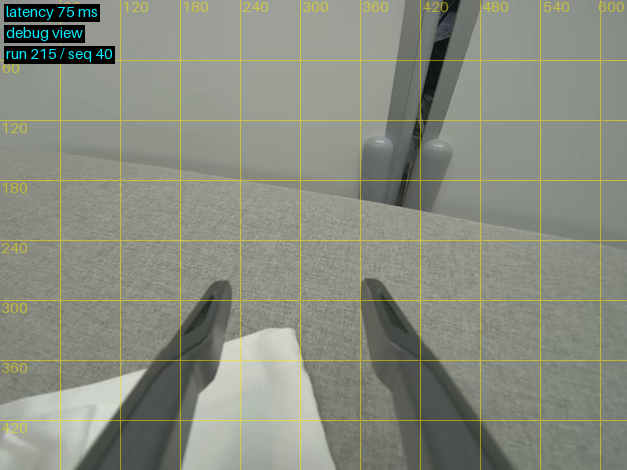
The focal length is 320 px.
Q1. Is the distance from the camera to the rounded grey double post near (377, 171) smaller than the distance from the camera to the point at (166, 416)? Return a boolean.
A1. false

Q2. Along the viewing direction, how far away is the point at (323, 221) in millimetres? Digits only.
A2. 185

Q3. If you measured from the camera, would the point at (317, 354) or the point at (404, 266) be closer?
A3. point at (317, 354)

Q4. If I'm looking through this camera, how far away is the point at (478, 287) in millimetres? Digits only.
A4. 148

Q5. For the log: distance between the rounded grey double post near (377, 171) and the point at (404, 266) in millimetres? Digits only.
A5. 327

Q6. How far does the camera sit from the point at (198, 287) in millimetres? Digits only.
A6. 149

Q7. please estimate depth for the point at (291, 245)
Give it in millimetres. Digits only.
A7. 169

